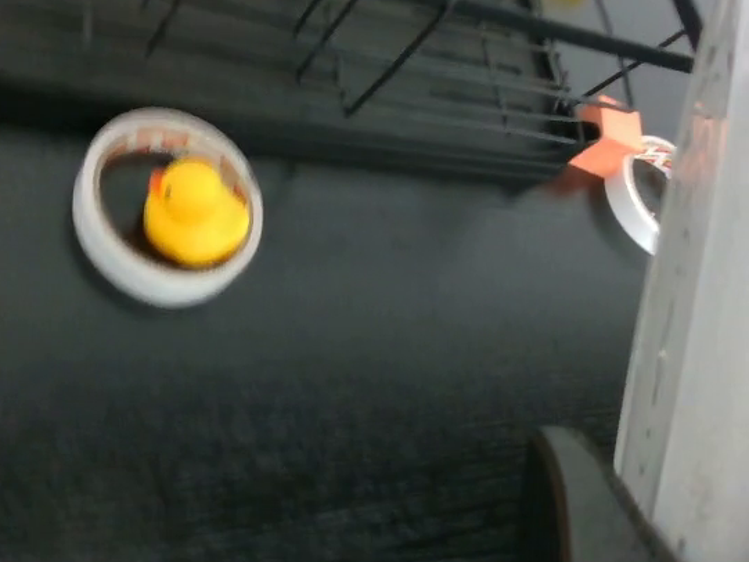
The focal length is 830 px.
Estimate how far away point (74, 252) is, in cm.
41.3
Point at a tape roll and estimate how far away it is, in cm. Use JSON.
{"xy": [169, 287], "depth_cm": 40.7}
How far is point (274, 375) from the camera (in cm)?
42.6
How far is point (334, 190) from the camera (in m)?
0.50
